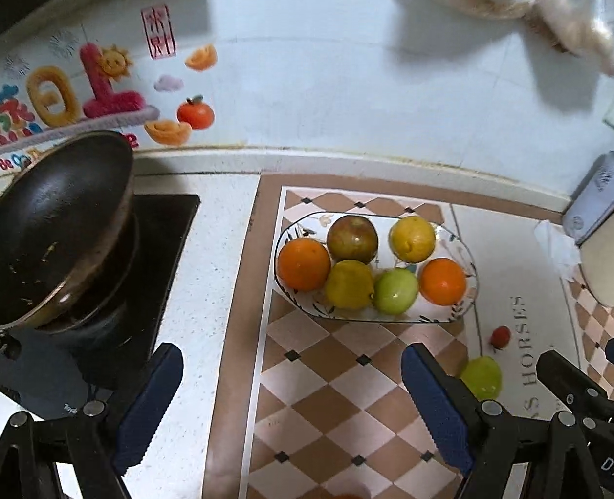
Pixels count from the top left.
In this picture, how far from the camera is the spot at (328, 198)? Approximately 46.5 cm
Is the spot at (493, 308) located more distant from the camera compared to the spot at (521, 383)? (Y/N) Y
I need the actual distance from the spot at (180, 98) to the spot at (521, 383), not the on-screen one. Approximately 64.1 cm
How much is the distance from the spot at (493, 308) to the spot at (328, 198)? Approximately 30.4 cm
Looking at this photo, what's the depth of the spot at (400, 459)? Approximately 26.2 cm
Quick one: depth of the spot at (128, 63)? Approximately 31.9 cm
How far is the spot at (180, 98) from me, looking through this camera? Approximately 38.3 cm
